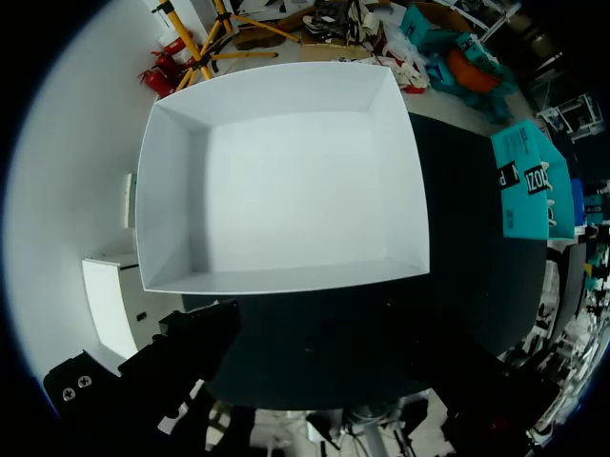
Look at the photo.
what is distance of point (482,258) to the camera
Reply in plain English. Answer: Depth: 35 cm.
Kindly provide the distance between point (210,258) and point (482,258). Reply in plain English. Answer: Approximately 60 cm.
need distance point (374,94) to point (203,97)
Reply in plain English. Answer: approx 29 cm
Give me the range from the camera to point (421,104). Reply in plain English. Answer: Close to 110 cm.
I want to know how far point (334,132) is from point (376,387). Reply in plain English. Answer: 56 cm or so.
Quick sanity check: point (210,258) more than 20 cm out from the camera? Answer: Yes
